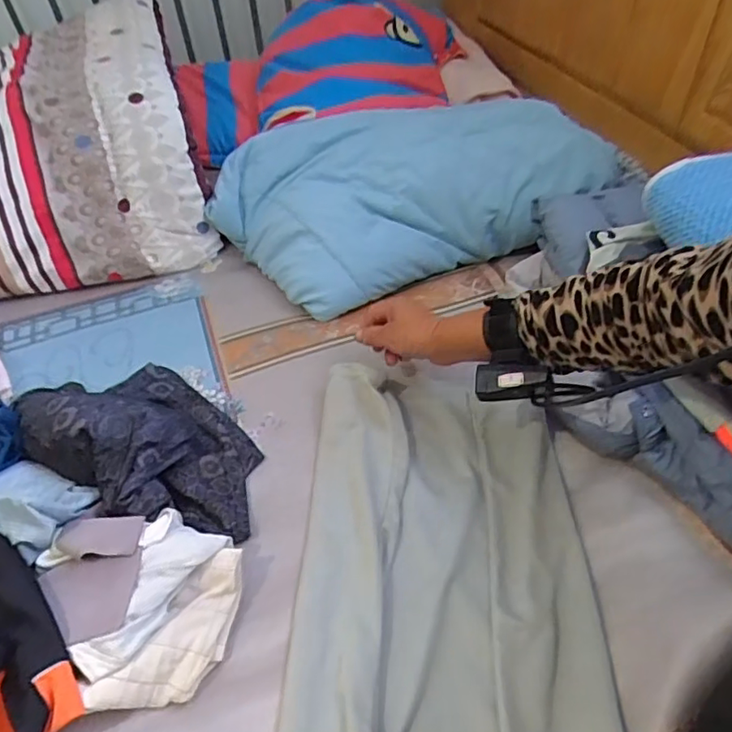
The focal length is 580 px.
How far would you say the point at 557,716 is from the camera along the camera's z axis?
0.453 metres

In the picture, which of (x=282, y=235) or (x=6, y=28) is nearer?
(x=282, y=235)

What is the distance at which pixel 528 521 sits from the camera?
0.585 m

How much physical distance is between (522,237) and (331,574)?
0.519 metres

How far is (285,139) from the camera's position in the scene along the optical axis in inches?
35.93

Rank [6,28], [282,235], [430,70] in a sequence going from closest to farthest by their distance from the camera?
[282,235] → [430,70] → [6,28]

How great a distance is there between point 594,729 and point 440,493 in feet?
0.789

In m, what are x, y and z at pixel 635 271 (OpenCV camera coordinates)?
(0.223, -0.078, 0.482)

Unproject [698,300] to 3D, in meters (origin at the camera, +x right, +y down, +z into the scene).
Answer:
(0.216, -0.042, 0.379)

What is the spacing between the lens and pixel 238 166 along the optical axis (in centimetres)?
89.1

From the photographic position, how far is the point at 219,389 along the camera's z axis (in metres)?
0.719

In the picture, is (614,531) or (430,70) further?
(430,70)

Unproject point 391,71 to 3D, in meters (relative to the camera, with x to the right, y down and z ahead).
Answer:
(0.045, -0.522, 1.036)

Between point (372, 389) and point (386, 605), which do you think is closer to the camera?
point (386, 605)

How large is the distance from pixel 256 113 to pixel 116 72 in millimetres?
279

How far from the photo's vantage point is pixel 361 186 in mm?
814

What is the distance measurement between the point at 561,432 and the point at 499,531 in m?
0.134

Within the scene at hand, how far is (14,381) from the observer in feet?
2.463

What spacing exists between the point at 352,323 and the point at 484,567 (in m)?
0.357

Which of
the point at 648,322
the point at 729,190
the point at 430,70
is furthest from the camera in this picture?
the point at 430,70

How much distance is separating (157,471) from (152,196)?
0.432m

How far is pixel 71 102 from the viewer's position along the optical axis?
843 mm

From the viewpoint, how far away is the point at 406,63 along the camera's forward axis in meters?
1.070
